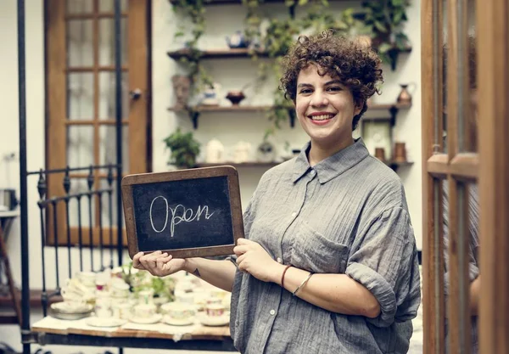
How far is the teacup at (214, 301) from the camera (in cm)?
245.3
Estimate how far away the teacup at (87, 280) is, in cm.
287.6
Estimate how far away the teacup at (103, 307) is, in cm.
260.4
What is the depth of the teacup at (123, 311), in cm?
256.2
